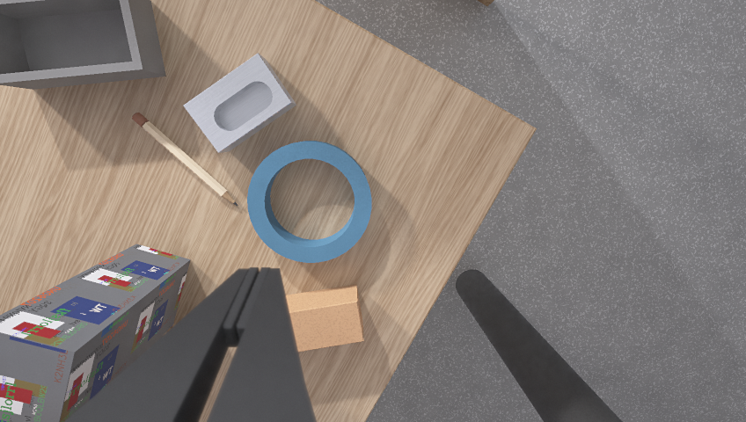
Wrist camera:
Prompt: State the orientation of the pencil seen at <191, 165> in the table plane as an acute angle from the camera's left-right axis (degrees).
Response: 45

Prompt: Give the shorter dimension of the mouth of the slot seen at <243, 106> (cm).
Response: 2.2

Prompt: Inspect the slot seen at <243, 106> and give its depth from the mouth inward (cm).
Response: 1.2

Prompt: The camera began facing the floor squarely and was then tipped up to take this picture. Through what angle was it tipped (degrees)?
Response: 12

